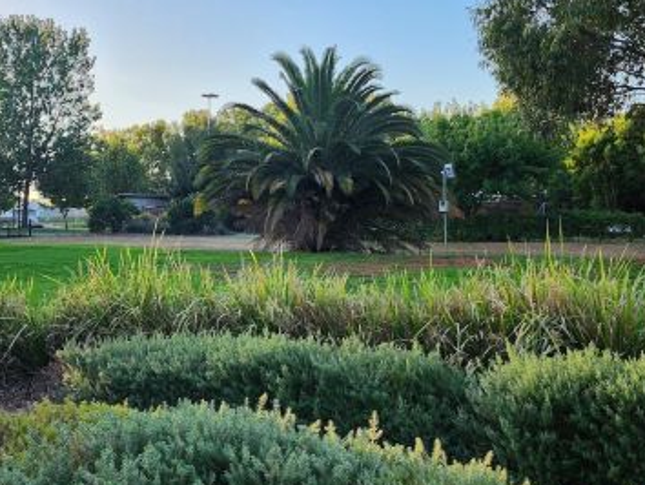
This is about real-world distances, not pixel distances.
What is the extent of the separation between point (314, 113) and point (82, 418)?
65.1 ft

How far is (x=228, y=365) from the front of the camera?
209 inches

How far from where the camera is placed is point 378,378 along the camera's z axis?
16.5 feet

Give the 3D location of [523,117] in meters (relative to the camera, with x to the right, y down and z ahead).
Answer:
(3.59, -2.28, 17.39)

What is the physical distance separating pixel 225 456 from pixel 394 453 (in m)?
0.57

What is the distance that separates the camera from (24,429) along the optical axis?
4.08 meters

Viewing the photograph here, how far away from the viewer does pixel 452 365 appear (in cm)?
556

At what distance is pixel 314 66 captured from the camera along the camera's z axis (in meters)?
23.9

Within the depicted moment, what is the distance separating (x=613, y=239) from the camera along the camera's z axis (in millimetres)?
38404

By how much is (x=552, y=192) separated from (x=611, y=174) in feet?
10.8

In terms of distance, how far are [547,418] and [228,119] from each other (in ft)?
221

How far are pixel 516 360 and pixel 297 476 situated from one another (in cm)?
222

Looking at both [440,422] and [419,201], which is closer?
[440,422]

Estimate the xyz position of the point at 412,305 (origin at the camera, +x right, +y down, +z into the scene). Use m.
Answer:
(0.65, 0.46, 7.06)

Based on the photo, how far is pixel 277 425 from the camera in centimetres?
349

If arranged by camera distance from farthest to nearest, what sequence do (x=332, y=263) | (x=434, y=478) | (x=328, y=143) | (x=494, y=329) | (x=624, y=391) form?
(x=328, y=143)
(x=332, y=263)
(x=494, y=329)
(x=624, y=391)
(x=434, y=478)

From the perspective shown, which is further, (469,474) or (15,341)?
(15,341)

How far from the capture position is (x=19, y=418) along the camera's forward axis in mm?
4264

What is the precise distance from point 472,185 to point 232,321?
37.1 meters

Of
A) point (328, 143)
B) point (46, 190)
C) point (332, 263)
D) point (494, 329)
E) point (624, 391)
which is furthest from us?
point (46, 190)

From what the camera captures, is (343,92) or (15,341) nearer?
(15,341)

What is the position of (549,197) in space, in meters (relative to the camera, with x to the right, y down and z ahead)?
(11.00, -2.27, 47.83)

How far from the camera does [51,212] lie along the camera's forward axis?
233ft
